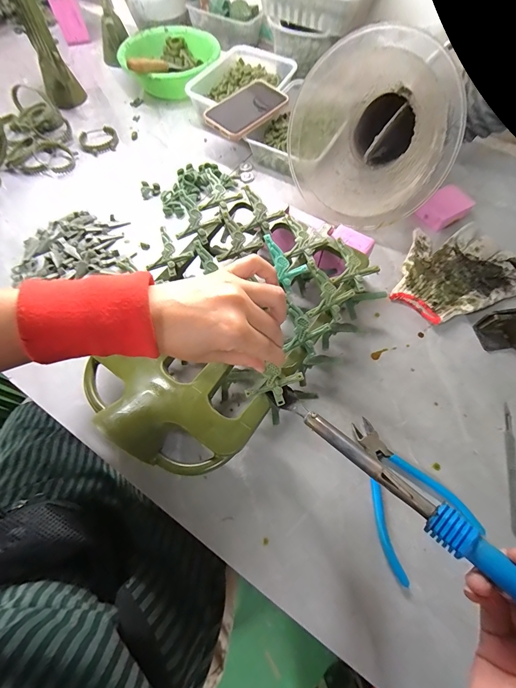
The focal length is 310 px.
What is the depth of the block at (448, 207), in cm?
49.7
